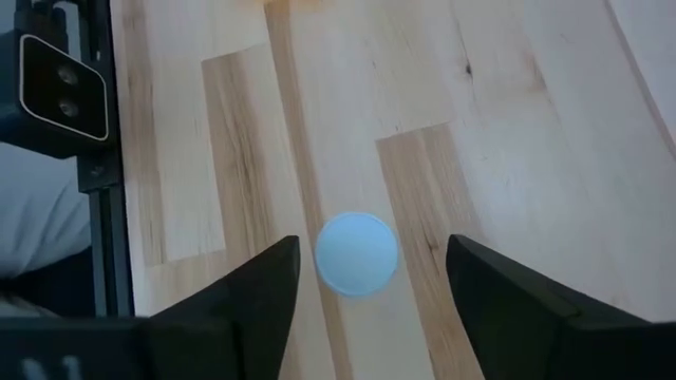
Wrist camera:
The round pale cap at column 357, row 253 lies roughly 7 mm from the fingertips.
